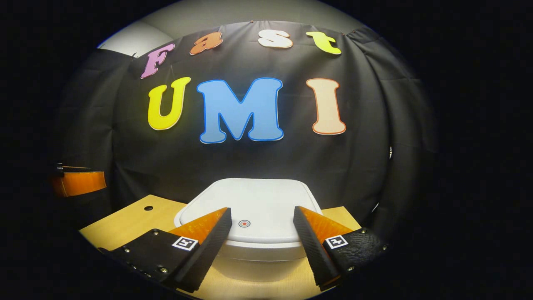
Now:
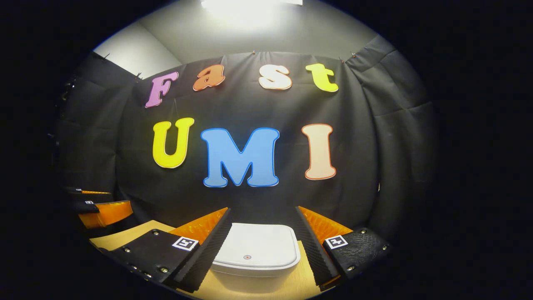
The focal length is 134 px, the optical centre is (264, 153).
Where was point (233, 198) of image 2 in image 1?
[233, 156]
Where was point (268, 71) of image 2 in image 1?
[267, 34]
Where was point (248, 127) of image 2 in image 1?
[248, 78]
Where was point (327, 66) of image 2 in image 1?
[328, 34]
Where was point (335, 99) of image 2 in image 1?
[339, 61]
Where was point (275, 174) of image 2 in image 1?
[279, 126]
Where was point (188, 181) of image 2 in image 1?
[183, 142]
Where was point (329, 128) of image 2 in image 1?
[335, 84]
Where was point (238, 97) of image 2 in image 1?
[237, 54]
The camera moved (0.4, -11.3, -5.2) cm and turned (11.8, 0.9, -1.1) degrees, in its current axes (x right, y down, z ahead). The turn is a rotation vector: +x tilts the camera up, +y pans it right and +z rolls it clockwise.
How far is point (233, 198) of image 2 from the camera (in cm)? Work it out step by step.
Match in image 1: (233, 156)
Lens distortion: too large to triangulate
Estimated depth: about 56.4 cm
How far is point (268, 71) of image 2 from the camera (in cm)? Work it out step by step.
Match in image 1: (267, 34)
Lens distortion: too large to triangulate
Estimated depth: about 63.8 cm
